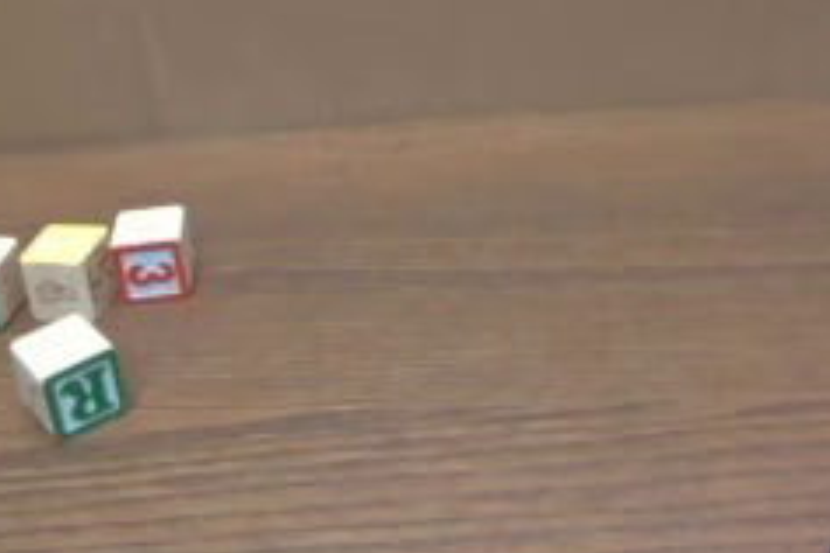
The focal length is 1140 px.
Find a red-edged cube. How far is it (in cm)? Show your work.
Pixel: (152, 239)
Edge pixels: (147, 208), (155, 298)
Apparent size = √((155 − 147)² + (298 − 208)²) = 90 px
True size ≈ 3.9 cm
Depth = focal length × true size / apparent size = 1140 × 3.9 / 90 = 49.4 cm
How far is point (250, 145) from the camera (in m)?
0.63
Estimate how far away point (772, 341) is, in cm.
41.1
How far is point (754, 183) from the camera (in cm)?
51.7
